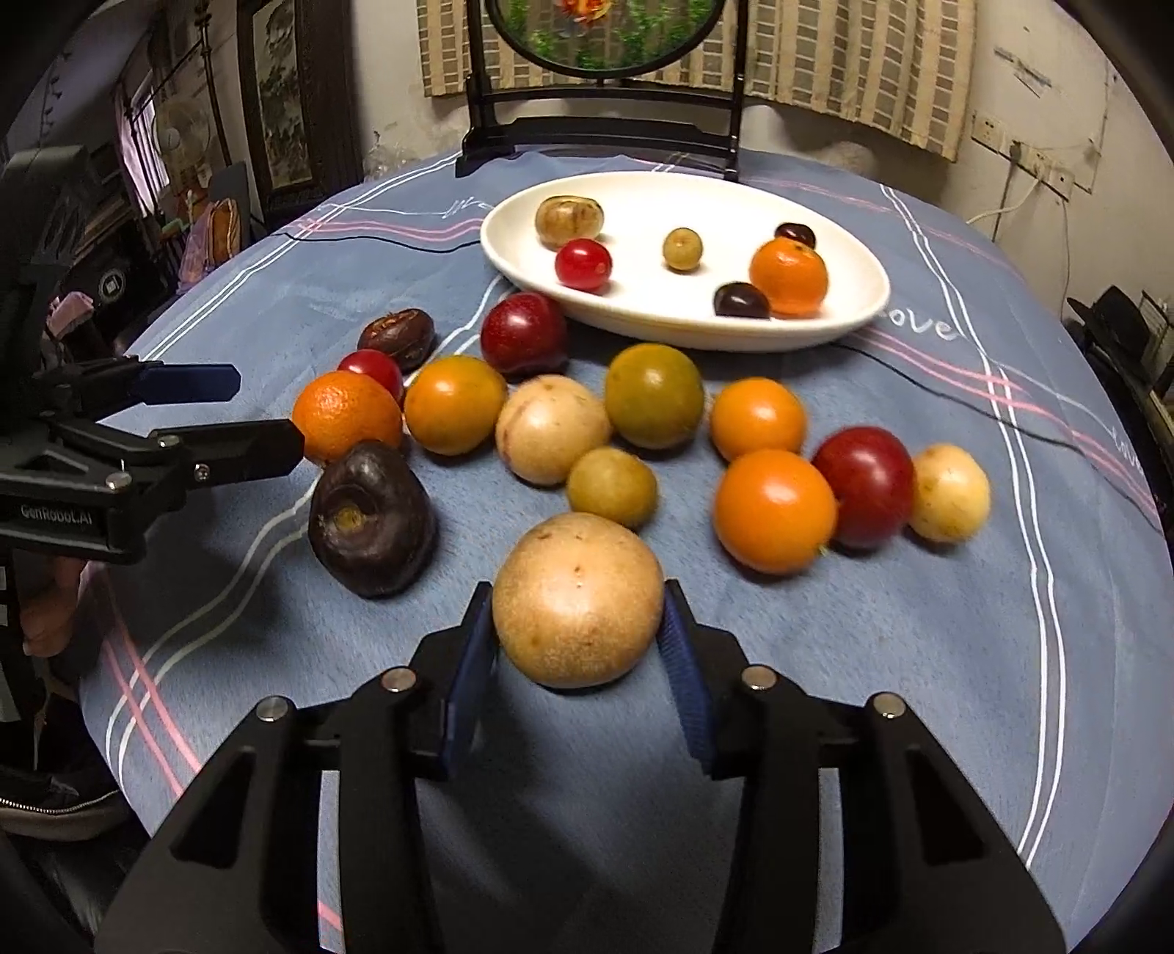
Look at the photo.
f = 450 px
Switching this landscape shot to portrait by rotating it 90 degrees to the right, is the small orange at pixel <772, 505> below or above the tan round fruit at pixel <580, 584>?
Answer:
below
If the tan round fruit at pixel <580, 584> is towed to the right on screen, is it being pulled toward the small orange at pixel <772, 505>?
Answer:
yes
